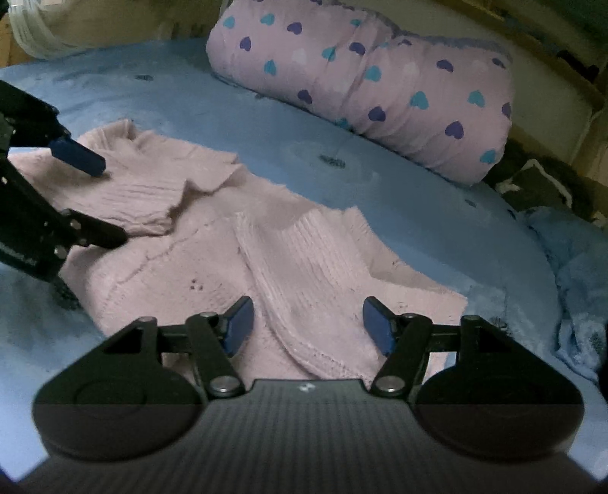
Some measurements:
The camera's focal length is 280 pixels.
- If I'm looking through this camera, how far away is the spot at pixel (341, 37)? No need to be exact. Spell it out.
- twenty-two inches
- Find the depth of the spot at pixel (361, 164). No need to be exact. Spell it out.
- twenty-one inches
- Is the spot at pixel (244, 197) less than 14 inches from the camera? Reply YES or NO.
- YES
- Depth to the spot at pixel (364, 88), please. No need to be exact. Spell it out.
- twenty-three inches
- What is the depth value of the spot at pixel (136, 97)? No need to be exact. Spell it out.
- nineteen inches
